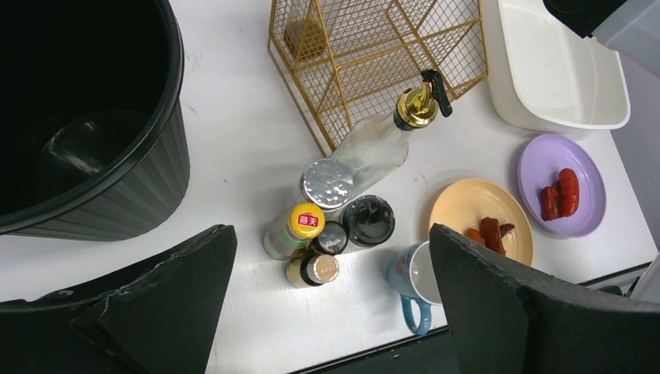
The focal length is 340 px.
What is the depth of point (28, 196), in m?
0.398
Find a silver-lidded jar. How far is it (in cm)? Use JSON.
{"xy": [327, 183], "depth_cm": 36.4}
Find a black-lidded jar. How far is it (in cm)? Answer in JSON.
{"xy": [368, 220], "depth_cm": 40.6}
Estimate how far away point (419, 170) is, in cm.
57.3
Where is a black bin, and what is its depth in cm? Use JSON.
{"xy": [93, 117], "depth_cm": 45.0}
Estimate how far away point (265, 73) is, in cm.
54.2
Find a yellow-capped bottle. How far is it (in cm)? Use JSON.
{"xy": [300, 226], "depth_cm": 30.3}
